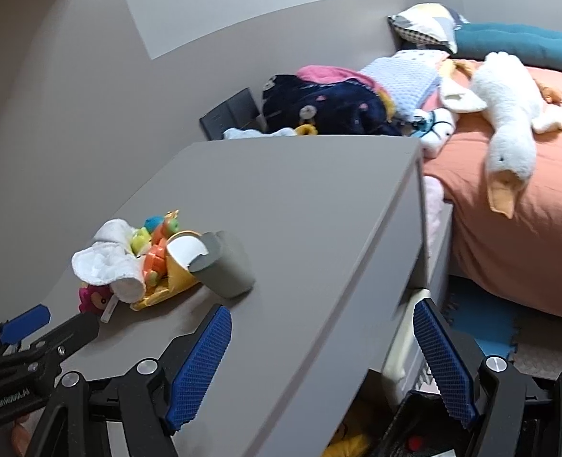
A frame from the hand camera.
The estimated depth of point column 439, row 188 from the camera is 0.64 metres.
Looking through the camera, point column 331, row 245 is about 0.25 metres away.
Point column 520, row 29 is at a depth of 1.01 metres.
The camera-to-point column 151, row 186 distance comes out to 0.53 metres.
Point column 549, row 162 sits 0.53 metres from the camera.
